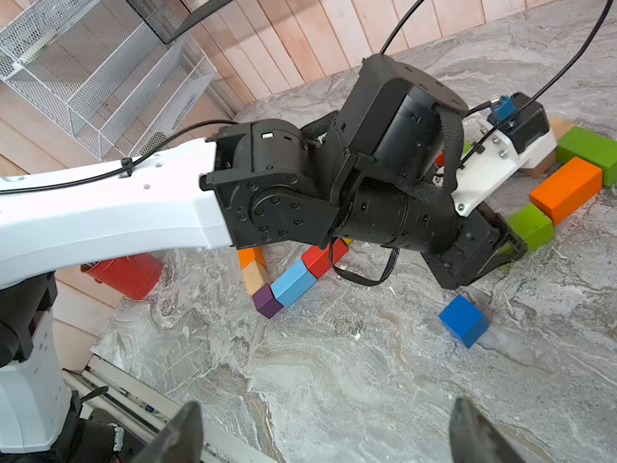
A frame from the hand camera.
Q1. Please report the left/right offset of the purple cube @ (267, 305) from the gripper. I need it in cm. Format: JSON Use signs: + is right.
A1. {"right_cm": -8.9}

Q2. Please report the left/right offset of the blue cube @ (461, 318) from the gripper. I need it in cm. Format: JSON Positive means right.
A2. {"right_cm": 12.4}

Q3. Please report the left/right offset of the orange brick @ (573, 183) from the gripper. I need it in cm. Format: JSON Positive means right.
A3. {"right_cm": 24.2}

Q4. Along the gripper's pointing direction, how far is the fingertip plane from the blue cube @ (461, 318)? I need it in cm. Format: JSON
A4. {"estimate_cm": 19.7}

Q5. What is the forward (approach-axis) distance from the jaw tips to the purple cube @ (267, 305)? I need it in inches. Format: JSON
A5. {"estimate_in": 12.7}

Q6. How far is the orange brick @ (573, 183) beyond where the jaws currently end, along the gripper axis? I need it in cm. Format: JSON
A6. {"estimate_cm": 26.8}

